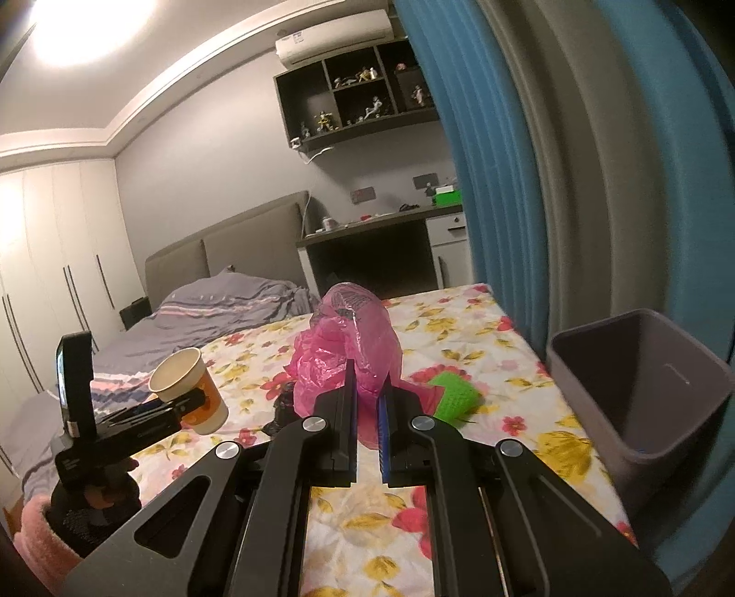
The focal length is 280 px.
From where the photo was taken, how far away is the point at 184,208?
2.077m

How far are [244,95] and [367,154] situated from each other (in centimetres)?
118.6

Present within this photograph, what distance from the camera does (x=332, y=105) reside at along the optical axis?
1622mm

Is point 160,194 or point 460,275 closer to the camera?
point 460,275

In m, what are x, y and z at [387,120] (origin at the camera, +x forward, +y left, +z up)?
(1.510, -0.131, 1.123)

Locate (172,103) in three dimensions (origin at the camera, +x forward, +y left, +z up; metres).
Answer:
(1.754, 1.875, 1.908)

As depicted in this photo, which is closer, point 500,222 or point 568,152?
point 568,152

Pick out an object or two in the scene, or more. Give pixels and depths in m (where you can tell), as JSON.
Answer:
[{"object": "grey bin", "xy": [643, 413]}, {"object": "black crumpled bag", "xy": [282, 411], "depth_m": 0.323}, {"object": "bed", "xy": [216, 317]}, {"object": "blue curtain", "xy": [496, 161], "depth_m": 0.677}]

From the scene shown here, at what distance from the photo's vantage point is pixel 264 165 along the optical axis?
74.41 inches

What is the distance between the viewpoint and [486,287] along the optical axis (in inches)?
25.38

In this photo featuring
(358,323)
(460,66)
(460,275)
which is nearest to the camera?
(358,323)

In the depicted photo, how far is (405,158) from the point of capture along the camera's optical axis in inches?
70.47

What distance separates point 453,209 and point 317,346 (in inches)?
53.74

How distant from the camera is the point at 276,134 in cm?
179.9

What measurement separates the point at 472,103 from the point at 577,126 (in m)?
0.516

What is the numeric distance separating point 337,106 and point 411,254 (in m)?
1.049

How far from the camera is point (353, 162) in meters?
1.838

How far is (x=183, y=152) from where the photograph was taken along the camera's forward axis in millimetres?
1909
